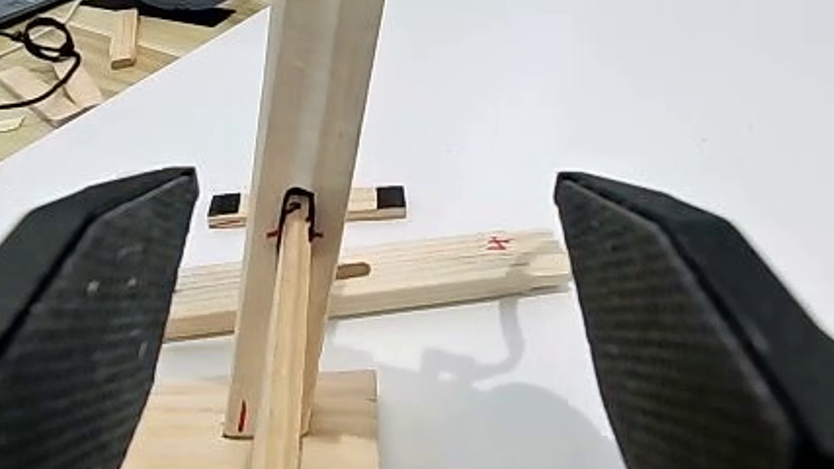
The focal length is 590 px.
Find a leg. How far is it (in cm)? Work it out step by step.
Position in the image: (313, 135)
Opposite edges: (253, 172), (350, 184)
Apparent span = sqrt((350 - 253)^2 + (184 - 172)^2) = 98 px
Real span ≈ 2.5 cm
Depth = focal length * real span / apparent span = 590 * 2.5 / 98 = 15.1 cm
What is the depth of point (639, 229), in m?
0.074
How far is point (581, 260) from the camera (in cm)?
9.2
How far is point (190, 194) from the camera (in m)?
0.095
